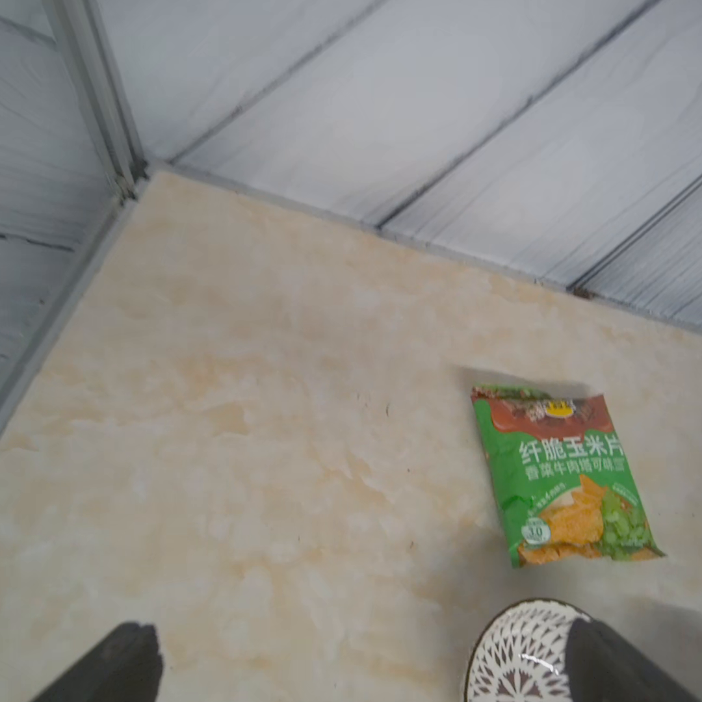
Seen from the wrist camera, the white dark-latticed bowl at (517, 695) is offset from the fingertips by 4.4 in to the right.
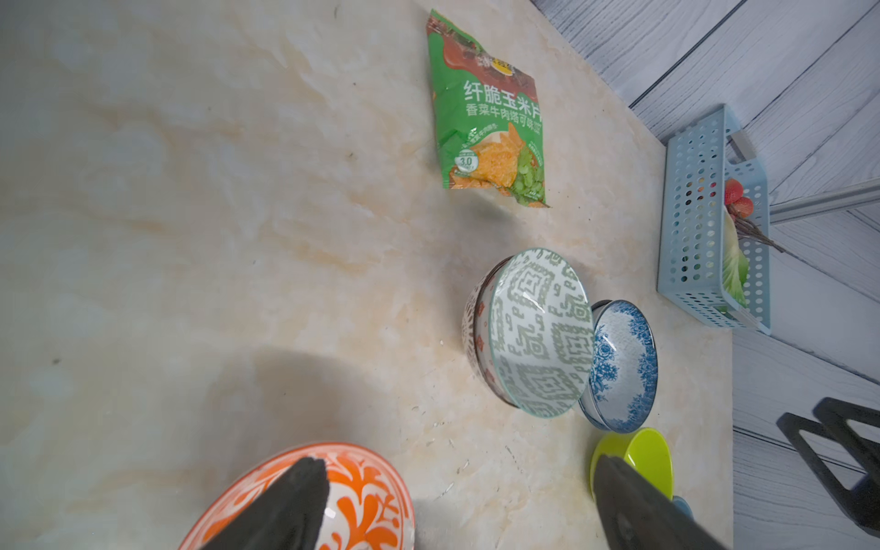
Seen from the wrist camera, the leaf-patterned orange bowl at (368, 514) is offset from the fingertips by 2.0 in to the left.
